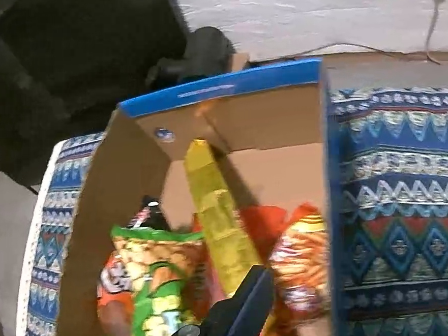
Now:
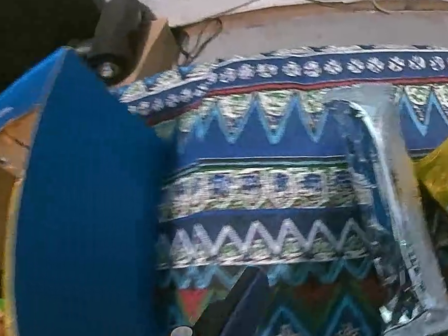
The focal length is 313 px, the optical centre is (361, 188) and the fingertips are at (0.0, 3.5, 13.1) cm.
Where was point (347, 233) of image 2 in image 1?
out of view
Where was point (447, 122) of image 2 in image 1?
out of view
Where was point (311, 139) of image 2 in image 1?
[440, 140]
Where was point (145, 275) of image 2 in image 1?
[335, 215]
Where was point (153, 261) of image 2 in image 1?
[339, 207]
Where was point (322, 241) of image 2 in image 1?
out of view
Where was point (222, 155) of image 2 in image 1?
[391, 144]
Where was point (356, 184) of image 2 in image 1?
out of view
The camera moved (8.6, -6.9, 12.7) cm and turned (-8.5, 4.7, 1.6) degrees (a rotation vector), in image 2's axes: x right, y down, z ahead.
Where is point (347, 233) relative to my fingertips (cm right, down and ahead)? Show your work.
Same point in image 1: out of view, so can't triangulate
Depth ≈ 17.5 cm
Right of the camera = (x − centre x) × depth ÷ focal length = (347 − 361) × 17.5 ÷ 313 = -0.8 cm
Down from the camera = (y − centre y) × depth ÷ focal length = (233 − 188) × 17.5 ÷ 313 = 2.5 cm
From the fingertips = (right, down, depth) − fingertips = (-0.8, 2.5, 17.5) − (0.0, 3.5, 13.1) = (-0.8, -1.0, 4.4) cm
Would closing now pinch that exact spot? no
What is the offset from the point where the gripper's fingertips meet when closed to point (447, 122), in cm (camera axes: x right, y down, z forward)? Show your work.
Same point in image 1: out of view, so can't triangulate
Depth ≈ 20.1 cm
Right of the camera ≈ 5.8 cm
Down from the camera ≈ -4.4 cm
From the fingertips = (right, down, depth) − fingertips = (5.8, -4.4, 20.1) − (0.0, 3.5, 13.1) = (5.8, -7.9, 7.0) cm
Would closing now pinch that exact spot? no
